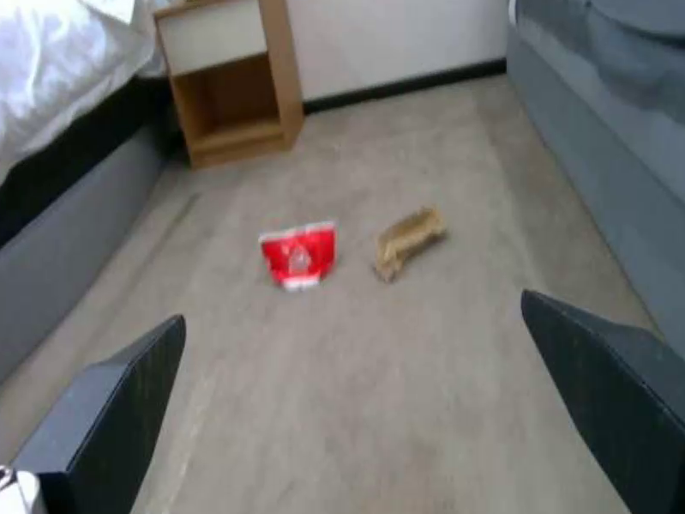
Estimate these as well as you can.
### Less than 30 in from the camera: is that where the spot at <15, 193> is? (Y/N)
N

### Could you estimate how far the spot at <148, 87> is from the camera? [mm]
1544 mm

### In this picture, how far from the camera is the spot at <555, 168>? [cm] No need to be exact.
107 cm

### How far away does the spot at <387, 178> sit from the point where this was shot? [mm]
1225 mm

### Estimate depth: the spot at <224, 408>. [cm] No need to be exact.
70 cm

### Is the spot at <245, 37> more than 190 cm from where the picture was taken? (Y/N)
N

